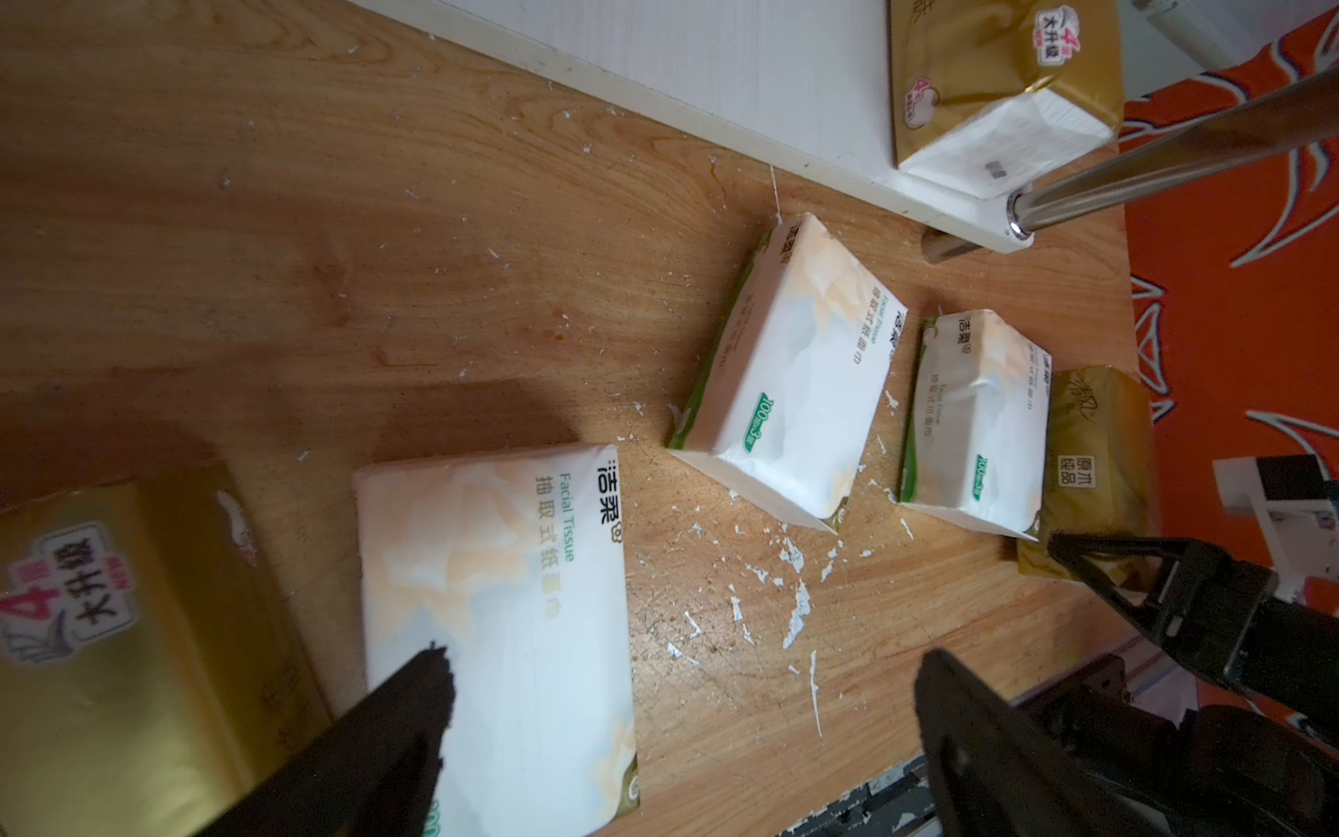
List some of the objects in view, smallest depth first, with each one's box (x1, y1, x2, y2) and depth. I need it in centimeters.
white tissue pack: [354, 446, 639, 837]; 16.1 cm
gold tissue pack: [890, 0, 1124, 199]; 20.9 cm
white tissue pack: [669, 213, 907, 532]; 22.1 cm
white shelf: [354, 0, 1030, 252]; 22.7 cm
white tissue pack: [900, 310, 1052, 540]; 29.8 cm
gold tissue pack: [1018, 367, 1160, 591]; 34.0 cm

